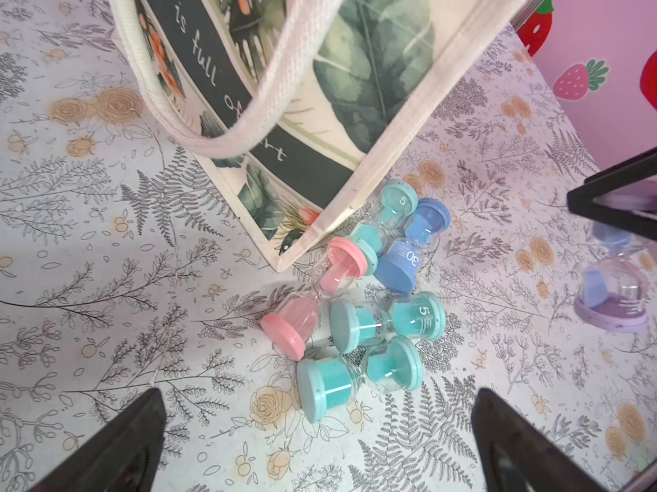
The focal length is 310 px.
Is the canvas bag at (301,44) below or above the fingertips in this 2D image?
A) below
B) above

B

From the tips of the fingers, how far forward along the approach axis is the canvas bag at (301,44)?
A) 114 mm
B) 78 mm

B

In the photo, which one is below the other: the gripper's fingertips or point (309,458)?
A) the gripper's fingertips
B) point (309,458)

B

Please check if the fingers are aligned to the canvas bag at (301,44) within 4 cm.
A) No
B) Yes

A

